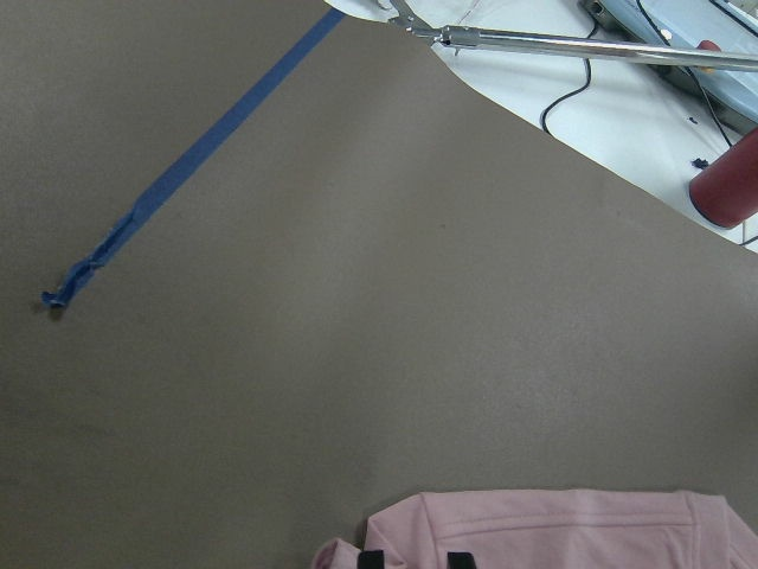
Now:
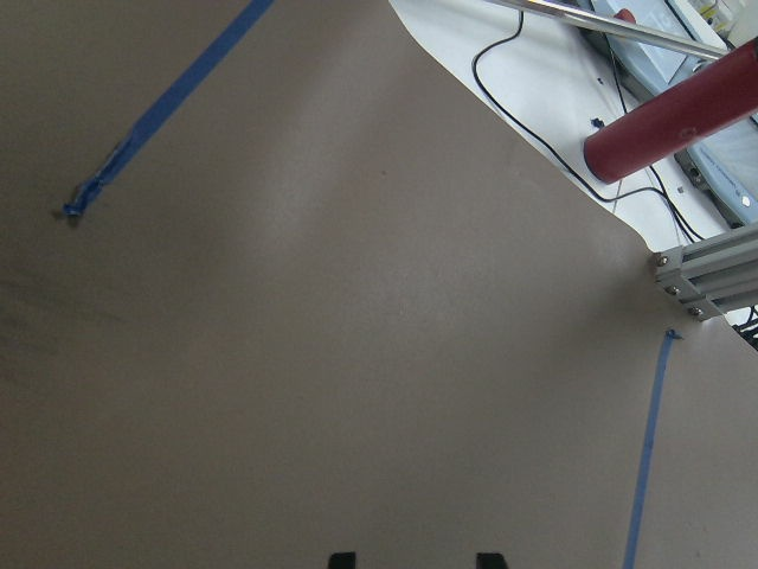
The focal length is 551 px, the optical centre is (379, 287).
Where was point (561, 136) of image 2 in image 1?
[660, 183]
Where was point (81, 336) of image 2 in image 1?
[52, 457]
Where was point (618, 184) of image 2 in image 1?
[742, 227]
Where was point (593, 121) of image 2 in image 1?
[695, 162]
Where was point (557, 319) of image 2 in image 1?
[704, 390]
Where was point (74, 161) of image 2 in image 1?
[62, 244]
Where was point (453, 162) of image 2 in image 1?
[529, 208]
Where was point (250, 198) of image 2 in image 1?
[277, 269]
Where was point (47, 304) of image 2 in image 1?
[13, 417]
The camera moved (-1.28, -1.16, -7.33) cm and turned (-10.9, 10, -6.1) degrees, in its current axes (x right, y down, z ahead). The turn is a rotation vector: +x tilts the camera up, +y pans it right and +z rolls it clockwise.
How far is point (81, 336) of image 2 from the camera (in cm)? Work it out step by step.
Match in image 1: (52, 457)
Lens distortion: small
Corrected for the turn = (52, 457) rotated by (10.9, -10, 6.1) degrees = (-92, 318)
Parallax in x = -92 - 81 = -173 px
Pixels from centre = -92 - 379 = -471 px
Depth = (focal length * move right - pixels from centre * move ahead) / parallax = (551 * (-1.28) - (-471) * (-7.33)) / (-173) = (-705.28 - 3452.43) / (-173) = -4157.71 / (-173) = 24.0 cm
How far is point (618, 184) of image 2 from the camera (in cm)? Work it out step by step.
Match in image 1: (742, 227)
Lens distortion: small
Corrected for the turn = (742, 227) rotated by (10.9, -10, 6.1) degrees = (635, 161)
Parallax in y = 161 - 184 = -23 px
Pixels from centre = 161 - 287 = -126 px
Depth = (focal length * move down - pixels from centre * move ahead) / parallax = (551 * (-1.16) - (-126) * (-7.33)) / (-23) = (-639.16 - 923.58) / (-23) = -1562.74 / (-23) = 67.9 cm
